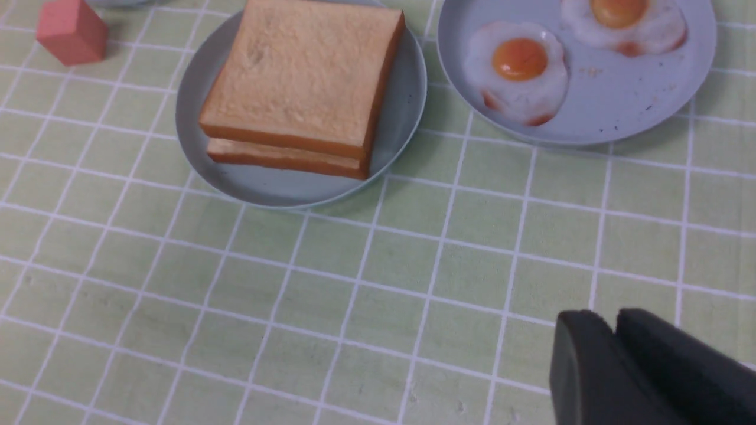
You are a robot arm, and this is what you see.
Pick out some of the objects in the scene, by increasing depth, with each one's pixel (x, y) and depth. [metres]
toasted bread slice: [312, 75]; 0.361 m
gray plate: [611, 96]; 0.370 m
fried egg: [519, 72]; 0.378 m
toasted bread slice: [225, 151]; 0.380 m
fried egg: [631, 28]; 0.381 m
gray plate: [404, 102]; 0.391 m
pink block: [71, 30]; 0.420 m

